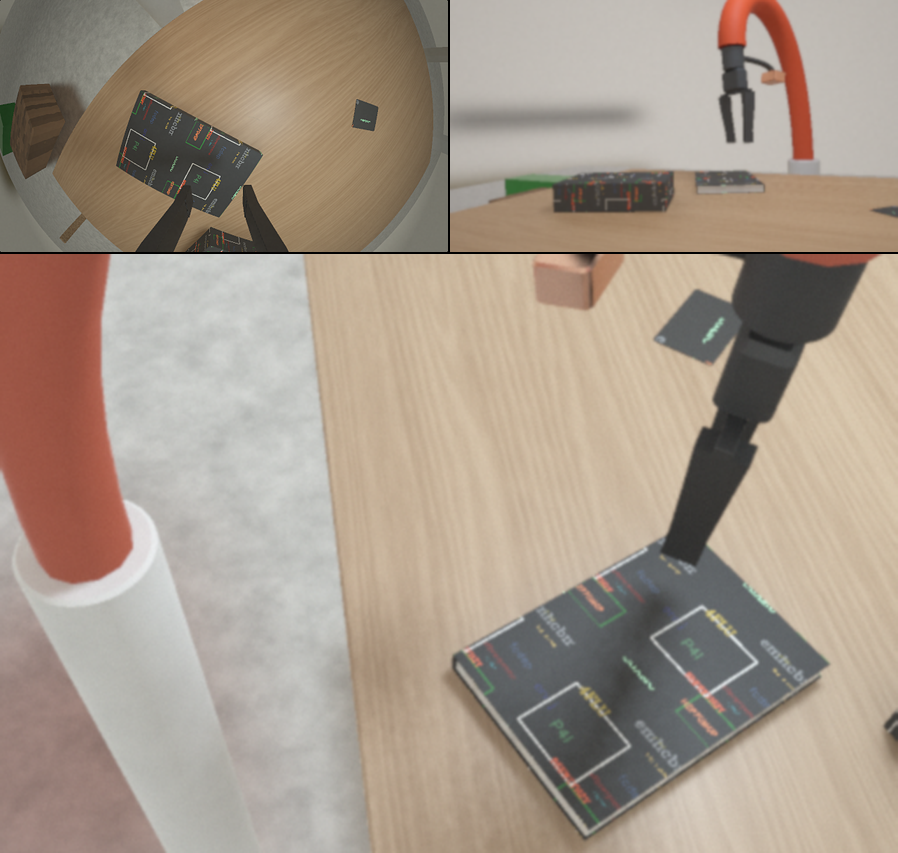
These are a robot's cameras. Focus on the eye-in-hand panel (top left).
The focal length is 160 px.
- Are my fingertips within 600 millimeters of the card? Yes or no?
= yes
